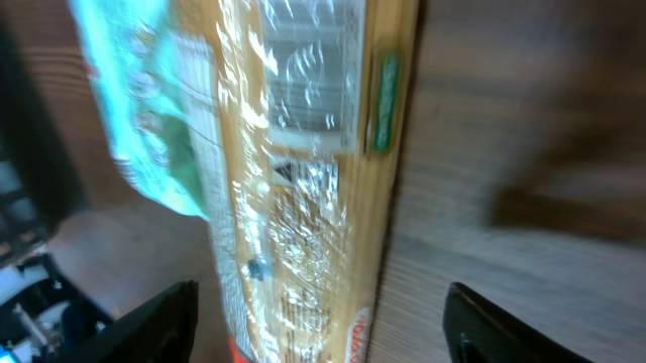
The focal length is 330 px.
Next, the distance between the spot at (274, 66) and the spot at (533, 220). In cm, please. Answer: 8.9 cm.
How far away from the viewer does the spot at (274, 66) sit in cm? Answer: 8.9 cm.
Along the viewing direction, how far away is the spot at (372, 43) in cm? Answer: 8.5 cm.
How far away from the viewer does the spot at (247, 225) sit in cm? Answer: 12.4 cm.
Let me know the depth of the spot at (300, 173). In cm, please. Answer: 10.5 cm.
